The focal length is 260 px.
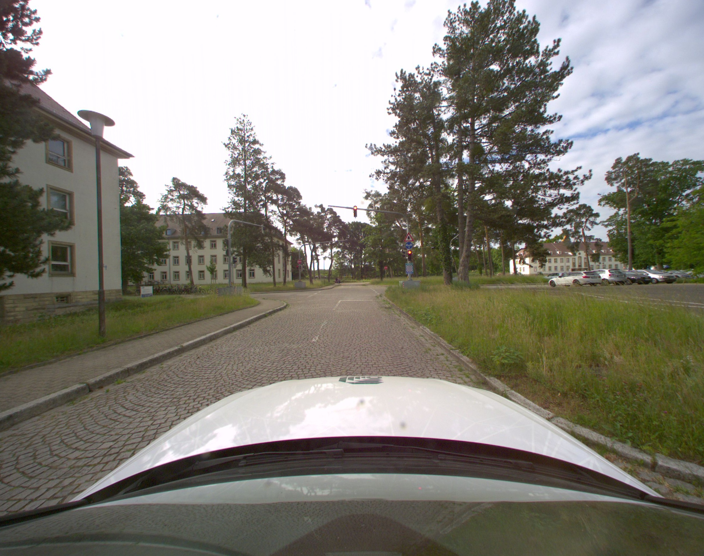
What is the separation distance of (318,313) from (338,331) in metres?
3.82

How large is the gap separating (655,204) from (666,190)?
3.02m

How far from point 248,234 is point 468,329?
3219 cm

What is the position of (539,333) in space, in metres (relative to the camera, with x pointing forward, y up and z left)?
(5.70, -1.21, -3.95)

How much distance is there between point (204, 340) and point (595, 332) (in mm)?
8736

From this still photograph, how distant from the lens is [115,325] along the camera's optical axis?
7.03 meters

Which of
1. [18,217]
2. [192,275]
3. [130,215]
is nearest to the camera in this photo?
[18,217]

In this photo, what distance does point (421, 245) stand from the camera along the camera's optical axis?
146ft

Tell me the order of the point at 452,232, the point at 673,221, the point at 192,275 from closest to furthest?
the point at 673,221
the point at 452,232
the point at 192,275

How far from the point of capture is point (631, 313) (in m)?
5.25

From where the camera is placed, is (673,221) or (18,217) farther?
(673,221)

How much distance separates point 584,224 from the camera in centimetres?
7812

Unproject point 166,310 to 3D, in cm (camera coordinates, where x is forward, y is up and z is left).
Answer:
(1172, -151, 846)

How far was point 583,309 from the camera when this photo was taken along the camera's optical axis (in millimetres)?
5569

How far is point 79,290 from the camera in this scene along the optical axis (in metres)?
18.1

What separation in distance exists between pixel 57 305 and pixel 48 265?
10.7 m

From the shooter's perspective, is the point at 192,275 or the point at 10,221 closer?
the point at 10,221

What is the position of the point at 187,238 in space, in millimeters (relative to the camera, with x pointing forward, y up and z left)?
(50399, 7125, 32507)

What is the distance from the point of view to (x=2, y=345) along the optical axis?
518 centimetres

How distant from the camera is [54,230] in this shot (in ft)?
26.2

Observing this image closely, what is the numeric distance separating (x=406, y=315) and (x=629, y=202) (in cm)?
6272

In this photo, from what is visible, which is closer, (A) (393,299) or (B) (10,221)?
(B) (10,221)

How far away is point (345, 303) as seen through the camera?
15.5 metres
